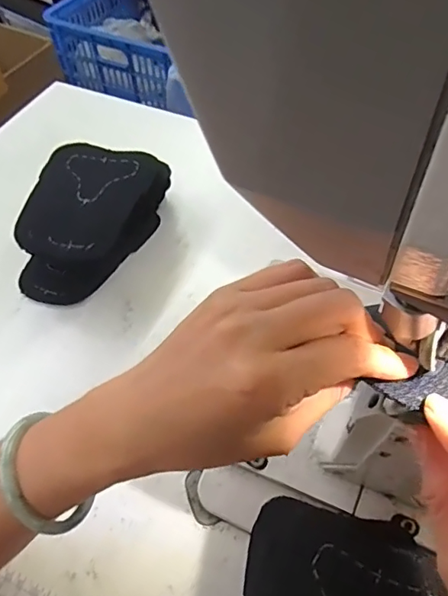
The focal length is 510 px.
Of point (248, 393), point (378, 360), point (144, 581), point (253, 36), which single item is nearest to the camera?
point (253, 36)

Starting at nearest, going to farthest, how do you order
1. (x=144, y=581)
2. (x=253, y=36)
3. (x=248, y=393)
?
1. (x=253, y=36)
2. (x=248, y=393)
3. (x=144, y=581)

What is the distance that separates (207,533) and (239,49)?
327 millimetres

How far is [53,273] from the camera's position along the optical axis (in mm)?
491

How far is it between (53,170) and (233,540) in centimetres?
36.2

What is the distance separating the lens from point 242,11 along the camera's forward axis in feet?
0.412

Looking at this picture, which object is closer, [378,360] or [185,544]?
[378,360]

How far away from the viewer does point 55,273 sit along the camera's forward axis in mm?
492

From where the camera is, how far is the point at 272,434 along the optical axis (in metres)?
0.200

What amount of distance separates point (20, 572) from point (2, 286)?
10.14 inches

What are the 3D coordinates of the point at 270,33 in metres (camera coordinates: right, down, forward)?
(0.012, -0.069, 0.134)

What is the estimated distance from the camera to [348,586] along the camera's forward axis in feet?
0.908

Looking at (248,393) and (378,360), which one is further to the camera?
(378,360)

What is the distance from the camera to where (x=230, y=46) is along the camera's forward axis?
12.7cm

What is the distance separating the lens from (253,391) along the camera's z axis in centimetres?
17.5

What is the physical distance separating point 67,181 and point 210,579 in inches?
13.93

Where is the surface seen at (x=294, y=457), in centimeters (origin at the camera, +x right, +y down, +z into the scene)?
(5.2, 11.8, 36.9)

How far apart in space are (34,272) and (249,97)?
407 mm

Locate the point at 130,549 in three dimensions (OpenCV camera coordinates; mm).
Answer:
(-66, 178, 354)

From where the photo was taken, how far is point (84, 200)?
1.512ft

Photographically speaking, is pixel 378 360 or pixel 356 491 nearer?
pixel 378 360

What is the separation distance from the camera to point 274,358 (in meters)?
0.177

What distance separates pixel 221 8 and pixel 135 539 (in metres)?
0.344
